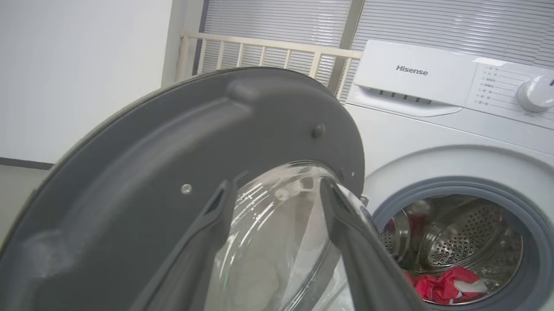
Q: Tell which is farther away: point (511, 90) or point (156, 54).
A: Point (156, 54)
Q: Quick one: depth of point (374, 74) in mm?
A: 406 mm
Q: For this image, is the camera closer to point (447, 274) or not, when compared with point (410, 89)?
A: No
